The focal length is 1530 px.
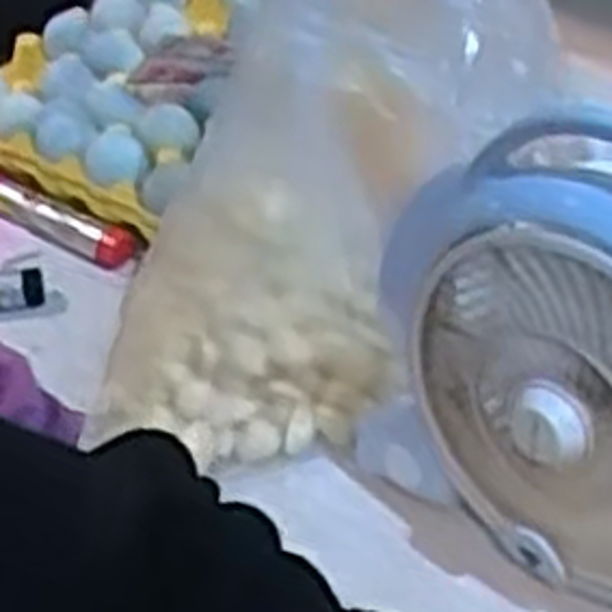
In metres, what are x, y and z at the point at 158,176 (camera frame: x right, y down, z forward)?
(-0.097, -0.086, 1.007)

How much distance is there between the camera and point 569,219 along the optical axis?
0.696 meters

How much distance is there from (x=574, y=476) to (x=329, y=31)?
26.9cm

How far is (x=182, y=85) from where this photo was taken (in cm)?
106.9

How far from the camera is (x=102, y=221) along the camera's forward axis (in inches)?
40.54

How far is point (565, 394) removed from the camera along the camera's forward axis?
71.0cm

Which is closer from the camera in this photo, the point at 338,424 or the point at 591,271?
the point at 591,271

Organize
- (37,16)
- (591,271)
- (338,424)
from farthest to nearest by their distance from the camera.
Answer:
(37,16) > (338,424) > (591,271)

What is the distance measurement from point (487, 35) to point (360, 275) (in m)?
0.189

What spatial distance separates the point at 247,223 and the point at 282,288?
60 mm

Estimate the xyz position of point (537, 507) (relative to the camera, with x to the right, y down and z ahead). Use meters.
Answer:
(0.115, 0.100, 0.773)

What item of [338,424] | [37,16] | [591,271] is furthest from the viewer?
[37,16]

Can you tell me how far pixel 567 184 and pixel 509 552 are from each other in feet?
0.709

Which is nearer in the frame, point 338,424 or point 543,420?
point 543,420

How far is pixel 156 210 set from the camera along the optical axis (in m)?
0.994

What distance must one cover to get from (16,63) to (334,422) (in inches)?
16.83

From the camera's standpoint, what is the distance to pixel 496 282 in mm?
736

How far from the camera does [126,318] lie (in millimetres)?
979

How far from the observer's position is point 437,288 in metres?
0.762

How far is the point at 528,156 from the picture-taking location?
699 mm

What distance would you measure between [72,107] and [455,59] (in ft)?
1.172

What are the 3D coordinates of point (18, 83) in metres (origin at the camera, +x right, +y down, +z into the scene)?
(-0.214, -0.166, 1.130)
